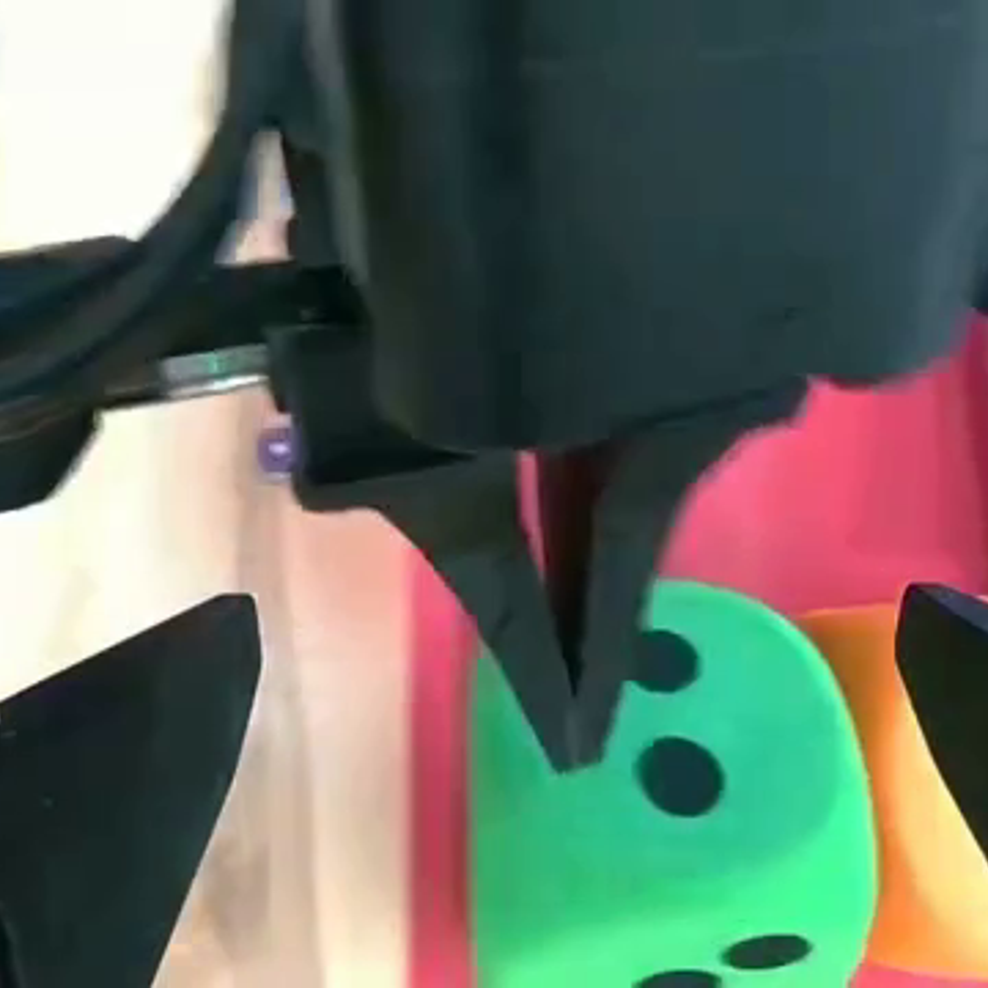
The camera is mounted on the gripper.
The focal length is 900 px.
**Question:** A puck slides from the pink tray at <964, 478> horizontally toward the right border of the image. Will it go over the image's central vertical line?
1. no
2. yes
**Answer:** 1.

**Question:** If the pink tray at <964, 478> were pushed to the left in the image, would it end up nearer the photo's centre?
1. no
2. yes
**Answer:** 2.

